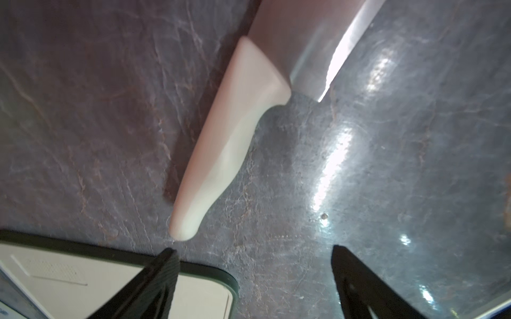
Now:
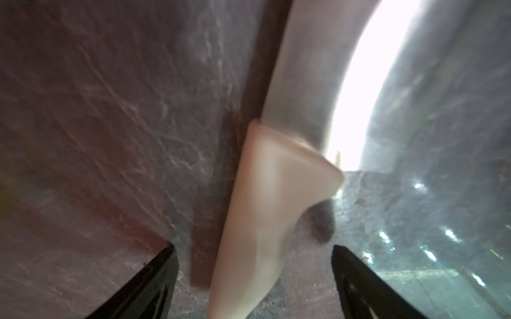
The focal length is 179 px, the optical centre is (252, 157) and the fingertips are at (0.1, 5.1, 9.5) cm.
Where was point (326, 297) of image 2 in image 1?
[290, 255]
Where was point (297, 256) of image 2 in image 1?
[274, 197]
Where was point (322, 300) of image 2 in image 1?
[286, 258]
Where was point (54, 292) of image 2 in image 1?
[79, 184]
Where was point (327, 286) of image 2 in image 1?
[292, 241]
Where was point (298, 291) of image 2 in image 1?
[268, 240]
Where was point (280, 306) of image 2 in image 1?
[251, 256]
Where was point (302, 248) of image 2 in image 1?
[279, 190]
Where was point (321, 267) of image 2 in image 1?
[290, 215]
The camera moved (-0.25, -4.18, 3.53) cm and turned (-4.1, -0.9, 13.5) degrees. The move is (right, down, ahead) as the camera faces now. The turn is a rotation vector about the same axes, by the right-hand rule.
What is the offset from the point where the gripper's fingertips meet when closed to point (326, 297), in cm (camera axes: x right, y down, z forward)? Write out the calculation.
Same point in image 1: (290, 255)
Lens distortion: small
Corrected for the turn = (290, 255) rotated by (4.1, 0.9, -13.5) degrees = (311, 228)
Shift in y = 228 - 297 = -69 px
Pixels from centre = 228 - 157 = 71 px
Depth = (focal length * move down - pixels from centre * move ahead) / shift = (179 * (-4.18) - 71 * 3.53) / (-69) = (-748.22 - 250.63) / (-69) = -998.85 / (-69) = 14.5 cm
Right of the camera: about 6.0 cm
Down from the camera: about 10.6 cm
Offset = (right, down, depth) - fingertips = (6.0, 10.6, 14.5) - (0.1, 5.1, 9.5) = (5.9, 5.5, 5.0) cm
Between the fingers? no
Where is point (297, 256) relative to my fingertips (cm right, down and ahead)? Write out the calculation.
Same point in image 1: (274, 197)
Lens distortion: small
Corrected for the turn = (274, 197) rotated by (4.1, 0.9, -13.5) degrees = (284, 177)
Shift in y = 177 - 256 = -79 px
Pixels from centre = 177 - 157 = 20 px
Depth = (focal length * move down - pixels from centre * move ahead) / shift = (179 * (-4.18) - 20 * 3.53) / (-79) = (-748.22 - 70.6) / (-79) = -818.82 / (-79) = 10.4 cm
Right of the camera: about 2.6 cm
Down from the camera: about 5.3 cm
Offset = (right, down, depth) - fingertips = (2.6, 5.3, 10.4) - (0.1, 5.1, 9.5) = (2.5, 0.2, 0.9) cm
Between the fingers? maybe
